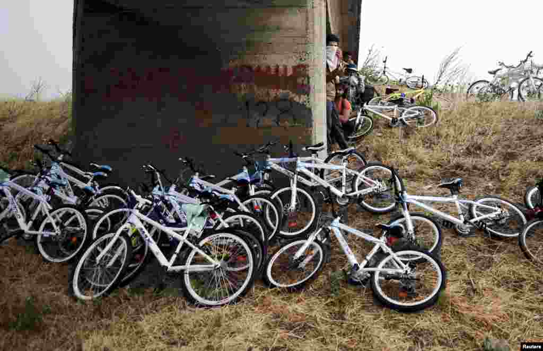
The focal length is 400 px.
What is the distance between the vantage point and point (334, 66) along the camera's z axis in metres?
8.23

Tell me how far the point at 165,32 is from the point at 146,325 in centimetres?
463

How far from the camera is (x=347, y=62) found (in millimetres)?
11031

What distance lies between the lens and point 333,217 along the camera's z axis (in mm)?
4484

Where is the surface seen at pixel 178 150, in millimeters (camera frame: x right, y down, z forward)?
(-1536, -420, 6664)

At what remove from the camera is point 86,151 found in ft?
21.8

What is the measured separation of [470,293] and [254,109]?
405cm

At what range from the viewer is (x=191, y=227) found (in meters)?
4.38

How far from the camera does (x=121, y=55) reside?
6617 mm

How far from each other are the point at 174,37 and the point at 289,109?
2.19 m

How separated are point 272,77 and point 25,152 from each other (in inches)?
295

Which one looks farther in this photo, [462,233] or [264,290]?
[462,233]

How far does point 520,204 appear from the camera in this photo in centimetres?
613

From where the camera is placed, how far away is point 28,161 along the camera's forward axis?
9.83m

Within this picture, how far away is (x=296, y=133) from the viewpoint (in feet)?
21.7

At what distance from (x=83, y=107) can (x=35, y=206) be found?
1.79 m

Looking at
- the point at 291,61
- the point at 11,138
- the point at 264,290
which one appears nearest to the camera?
the point at 264,290

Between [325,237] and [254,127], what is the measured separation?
8.98 feet

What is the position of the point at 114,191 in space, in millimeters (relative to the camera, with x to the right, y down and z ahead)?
(-2376, 248, 6102)

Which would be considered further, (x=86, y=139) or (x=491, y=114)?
(x=491, y=114)

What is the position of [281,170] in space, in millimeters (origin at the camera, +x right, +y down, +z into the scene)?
(152, -70, 5934)

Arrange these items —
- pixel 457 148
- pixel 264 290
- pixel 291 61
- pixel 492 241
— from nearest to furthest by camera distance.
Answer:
pixel 264 290 → pixel 492 241 → pixel 291 61 → pixel 457 148

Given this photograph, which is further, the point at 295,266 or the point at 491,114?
the point at 491,114
